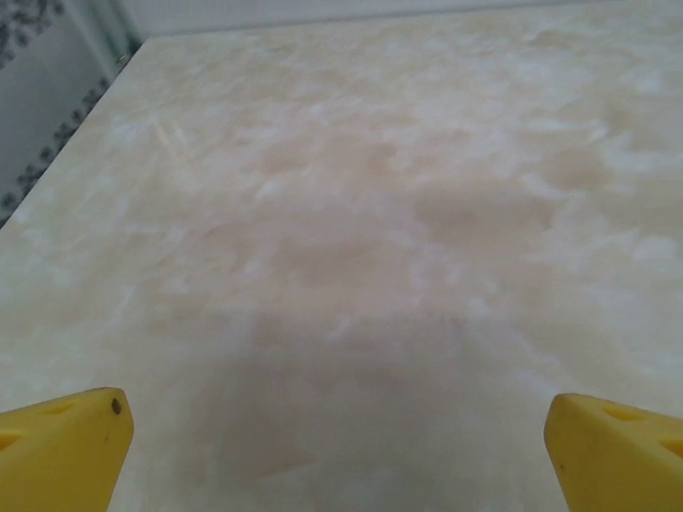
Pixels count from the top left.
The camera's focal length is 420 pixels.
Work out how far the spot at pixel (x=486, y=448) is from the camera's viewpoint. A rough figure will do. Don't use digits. one hundred fifty-six millimetres
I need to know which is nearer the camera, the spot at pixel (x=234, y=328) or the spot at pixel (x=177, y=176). the spot at pixel (x=234, y=328)
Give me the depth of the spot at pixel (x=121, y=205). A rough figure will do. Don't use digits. two hundred sixty-eight millimetres
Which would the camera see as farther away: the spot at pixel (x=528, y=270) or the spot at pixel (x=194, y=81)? the spot at pixel (x=194, y=81)
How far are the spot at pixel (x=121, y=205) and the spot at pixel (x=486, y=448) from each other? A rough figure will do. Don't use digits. two hundred forty-eight millimetres
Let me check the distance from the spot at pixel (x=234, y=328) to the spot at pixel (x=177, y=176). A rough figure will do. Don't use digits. one hundred twenty-nine millimetres
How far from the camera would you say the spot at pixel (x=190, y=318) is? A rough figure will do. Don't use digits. two hundred nine millimetres
